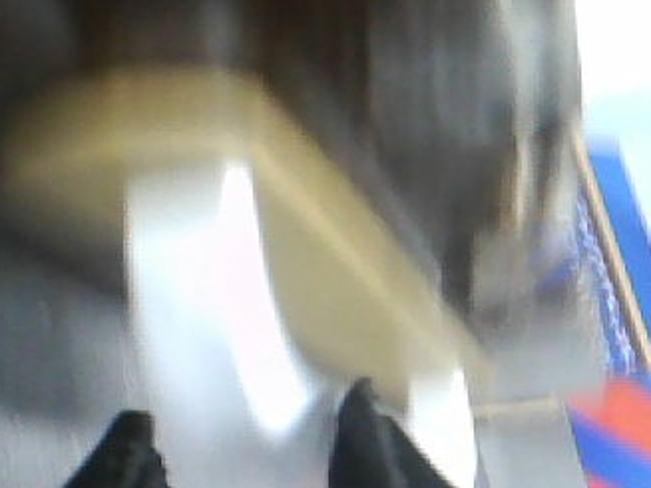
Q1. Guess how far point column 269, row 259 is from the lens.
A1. 6 in

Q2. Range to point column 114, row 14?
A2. 6 in

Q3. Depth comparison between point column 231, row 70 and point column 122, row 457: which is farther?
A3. point column 231, row 70

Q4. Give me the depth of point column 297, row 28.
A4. 6 in

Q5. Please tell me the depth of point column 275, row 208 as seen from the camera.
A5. 6 in

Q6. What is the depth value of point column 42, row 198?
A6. 6 in

